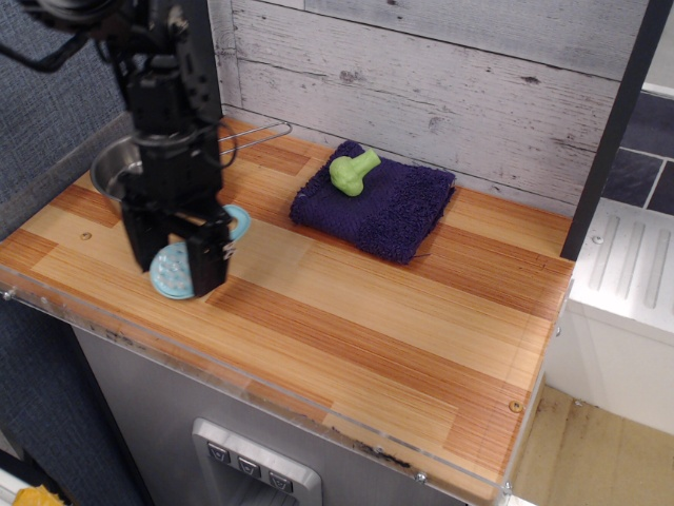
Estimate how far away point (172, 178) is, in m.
0.402
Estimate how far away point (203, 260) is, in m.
0.413
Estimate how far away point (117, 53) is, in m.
0.373
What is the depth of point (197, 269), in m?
0.419
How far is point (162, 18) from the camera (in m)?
0.341
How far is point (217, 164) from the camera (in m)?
0.432
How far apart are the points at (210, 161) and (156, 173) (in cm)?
3.7
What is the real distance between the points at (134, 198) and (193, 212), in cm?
6.4
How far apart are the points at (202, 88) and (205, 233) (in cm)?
9.2
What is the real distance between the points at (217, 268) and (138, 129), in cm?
10.7
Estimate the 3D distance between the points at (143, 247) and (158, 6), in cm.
17.9
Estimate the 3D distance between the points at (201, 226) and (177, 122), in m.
0.067
